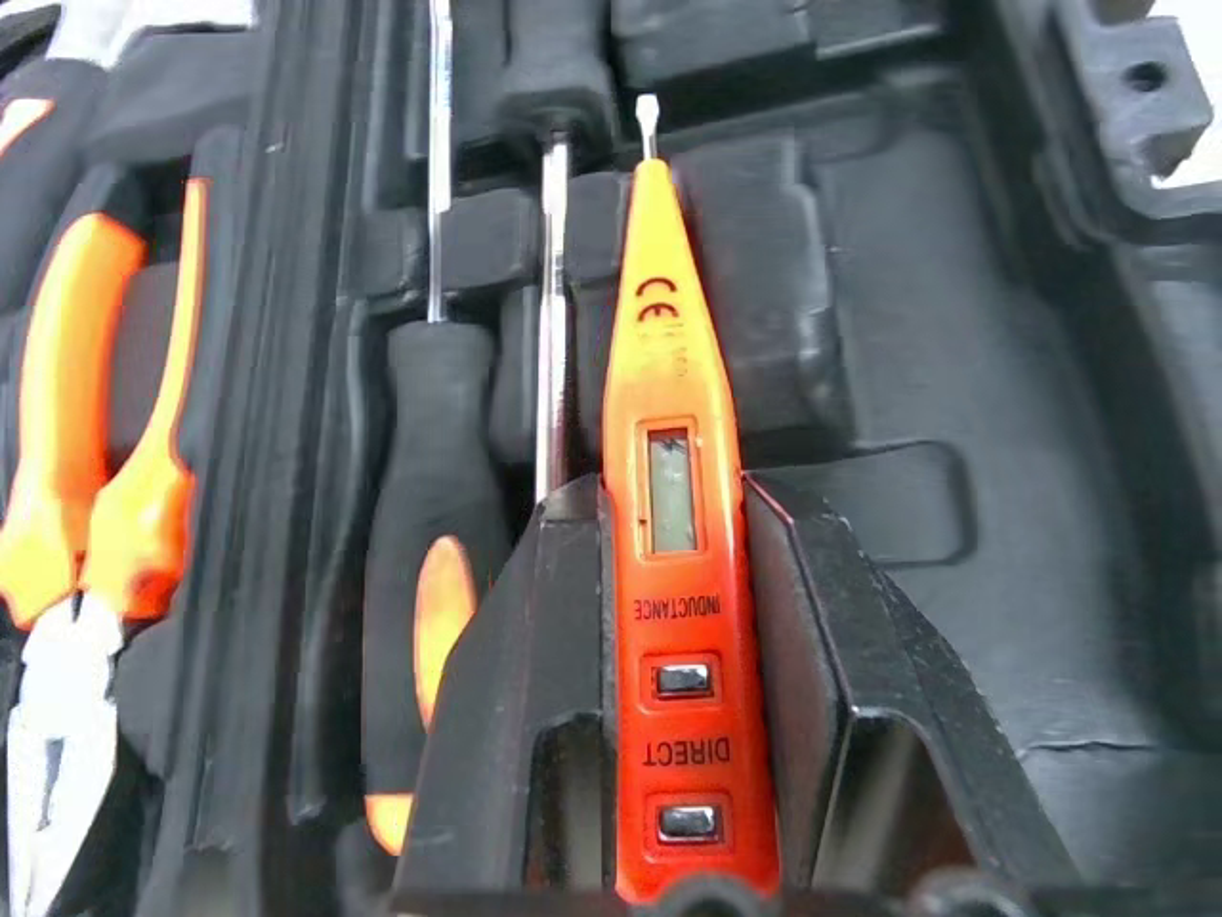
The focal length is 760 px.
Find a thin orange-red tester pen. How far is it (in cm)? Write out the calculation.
Position in the image: (659, 514)
Edge pixels: (610, 499), (742, 495)
Span in the image = √((742 - 610)² + (499 - 495)²) = 132 px
True span ≈ 1.6 cm
Depth = focal length · true span / span in the image = 760 · 1.6 / 132 = 9.2 cm
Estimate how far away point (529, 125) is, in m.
0.137
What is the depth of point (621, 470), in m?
0.094
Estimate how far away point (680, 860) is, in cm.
7.5
